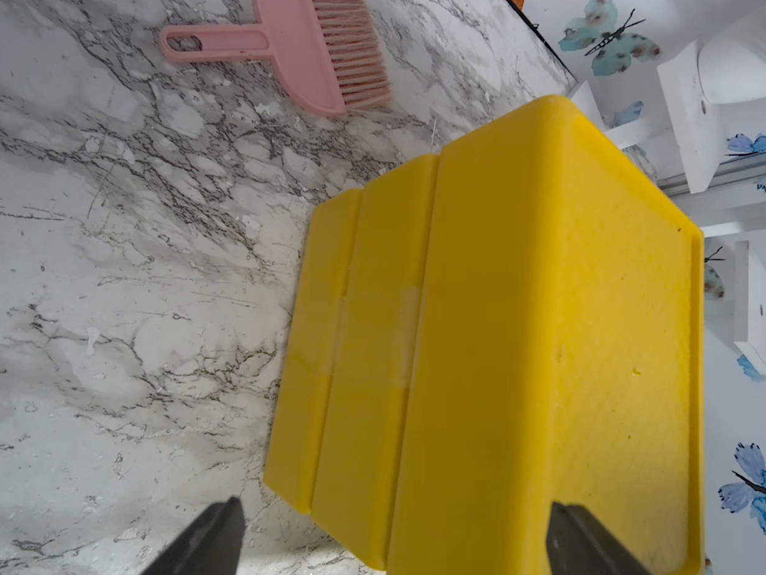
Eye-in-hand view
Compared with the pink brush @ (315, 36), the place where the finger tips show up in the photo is lower.
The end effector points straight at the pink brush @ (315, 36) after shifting 65 millimetres to the left and 104 millimetres up.
